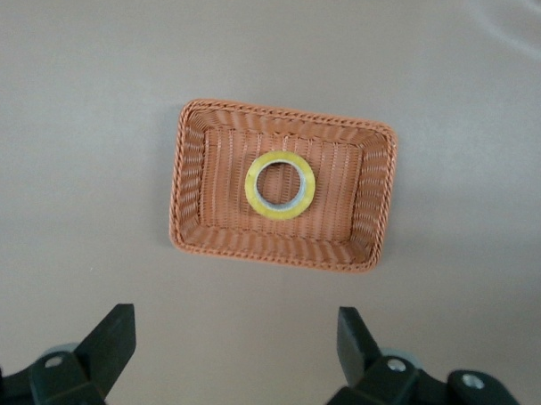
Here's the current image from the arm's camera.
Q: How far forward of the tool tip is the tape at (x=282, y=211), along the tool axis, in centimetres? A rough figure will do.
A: 40
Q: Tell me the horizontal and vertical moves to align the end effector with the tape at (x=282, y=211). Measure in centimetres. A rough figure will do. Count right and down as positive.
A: [5, 0]
